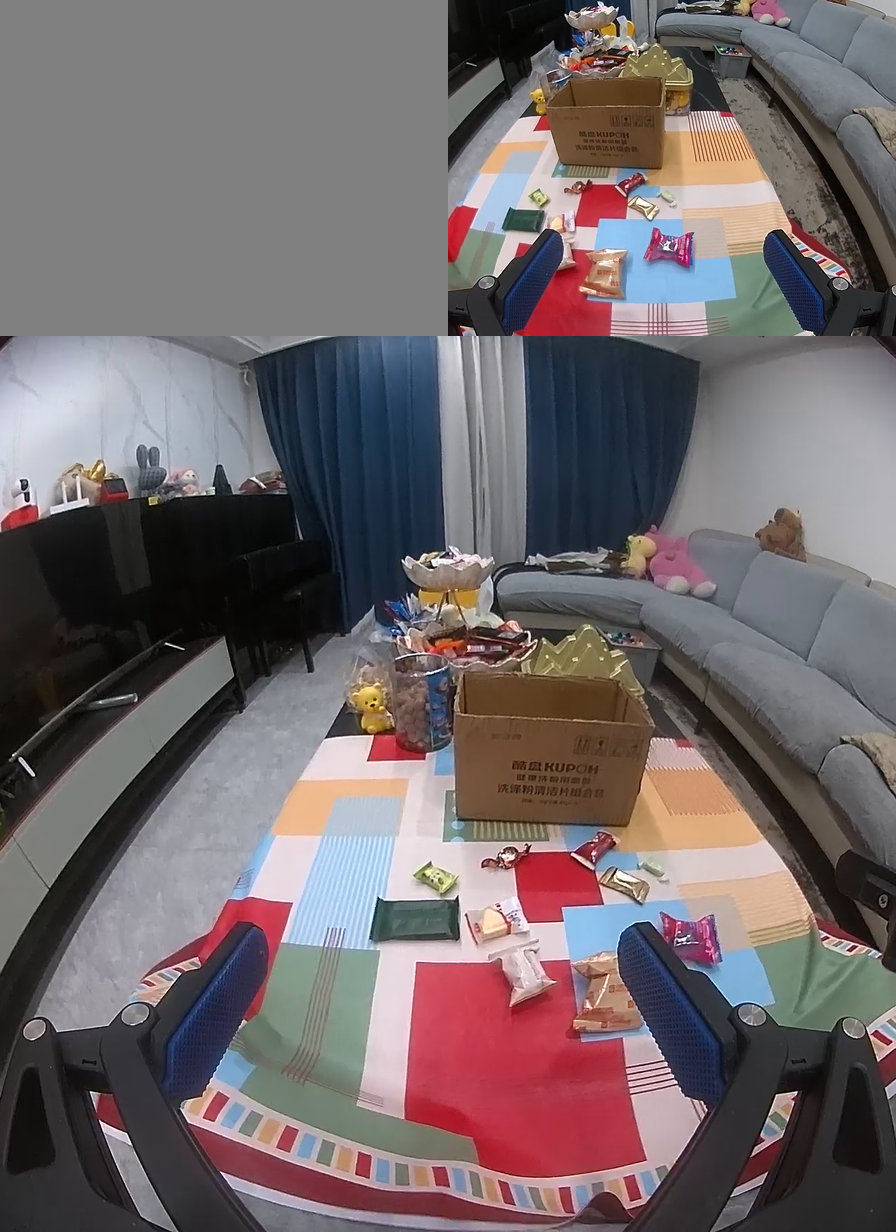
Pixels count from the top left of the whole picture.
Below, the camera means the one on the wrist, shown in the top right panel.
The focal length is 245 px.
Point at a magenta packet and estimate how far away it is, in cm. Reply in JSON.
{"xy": [670, 247], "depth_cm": 35.8}
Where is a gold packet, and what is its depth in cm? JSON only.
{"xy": [605, 272], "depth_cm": 31.5}
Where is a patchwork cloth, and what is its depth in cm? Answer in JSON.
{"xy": [620, 329], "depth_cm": 28.0}
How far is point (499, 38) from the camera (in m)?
1.443
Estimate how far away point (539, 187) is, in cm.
48.3
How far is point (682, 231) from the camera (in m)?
0.410
